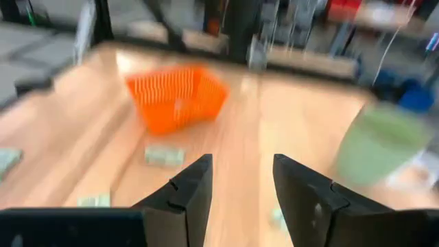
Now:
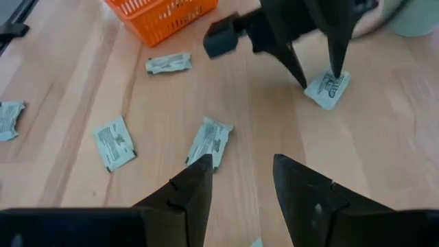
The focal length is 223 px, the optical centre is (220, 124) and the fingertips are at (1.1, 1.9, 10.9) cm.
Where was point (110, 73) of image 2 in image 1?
[111, 149]
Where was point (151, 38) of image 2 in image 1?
[157, 127]
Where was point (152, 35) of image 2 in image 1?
[158, 124]
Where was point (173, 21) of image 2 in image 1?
[179, 120]
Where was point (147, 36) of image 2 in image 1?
[153, 124]
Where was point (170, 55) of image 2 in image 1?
[168, 146]
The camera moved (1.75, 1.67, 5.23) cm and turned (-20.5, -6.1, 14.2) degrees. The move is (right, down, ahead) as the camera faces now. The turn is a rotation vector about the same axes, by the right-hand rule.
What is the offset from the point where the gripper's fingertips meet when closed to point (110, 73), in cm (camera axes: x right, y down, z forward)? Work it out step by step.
In image 1: (111, 149)
Lens distortion: small
With the camera's turn undone = (111, 149) rotated by (20.5, 6.1, -14.2) degrees = (138, 92)
Shift in x = 138 − 110 = 28 px
Pixels from centre = 138 − 220 = -82 px
Depth = (focal length × move right − pixels from centre × move ahead) / shift = (223 × 1.75 − (-82) × 5.23) / 28 = (390.25 − (-428.86)) / 28 = 819.11 / 28 = 29.3 cm
Right of the camera = (x − centre x) × depth / focal length = (110 − 220) × 29.3 / 223 = -14.5 cm
Down from the camera = (y − centre y) × depth / focal length = (73 − 124) × 29.3 / 223 = -6.7 cm
From the fingertips = (right, down, depth) − fingertips = (-14.5, -6.7, 29.3) − (1.1, 1.9, 10.9) = (-15.6, -8.6, 18.4) cm
Would the fingertips close on that exact spot? no
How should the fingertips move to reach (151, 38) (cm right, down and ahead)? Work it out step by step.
In image 1: (157, 127)
Lens distortion: small
With the camera's turn undone = (157, 127) rotated by (20.5, 6.1, -14.2) degrees = (172, 59)
Shift in x = 172 − 151 = 21 px
Pixels from centre = 172 − 220 = -48 px
Depth = (focal length × move right − pixels from centre × move ahead) / shift = (223 × 1.75 − (-48) × 5.23) / 21 = (390.25 − (-251.04)) / 21 = 641.29 / 21 = 30.5 cm
Right of the camera ≈ -9.5 cm
Down from the camera ≈ -11.9 cm
From the fingertips = (right, down, depth) − fingertips = (-9.5, -11.9, 30.5) − (1.1, 1.9, 10.9) = (-10.6, -13.8, 19.6) cm
Would the fingertips close on that exact spot? no
